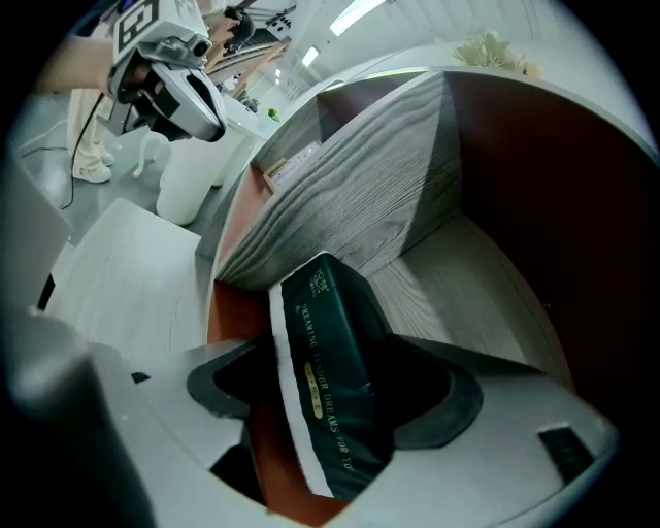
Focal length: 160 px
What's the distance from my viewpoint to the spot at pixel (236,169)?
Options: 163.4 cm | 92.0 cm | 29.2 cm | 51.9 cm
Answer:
163.4 cm
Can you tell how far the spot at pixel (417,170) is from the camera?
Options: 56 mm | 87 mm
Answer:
87 mm
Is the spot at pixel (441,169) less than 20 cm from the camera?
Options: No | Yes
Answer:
Yes
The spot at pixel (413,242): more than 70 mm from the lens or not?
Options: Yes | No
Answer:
Yes
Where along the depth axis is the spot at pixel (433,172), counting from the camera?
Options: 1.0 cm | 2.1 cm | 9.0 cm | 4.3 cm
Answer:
9.0 cm
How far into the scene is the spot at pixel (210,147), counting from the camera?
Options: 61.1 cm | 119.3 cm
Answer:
61.1 cm
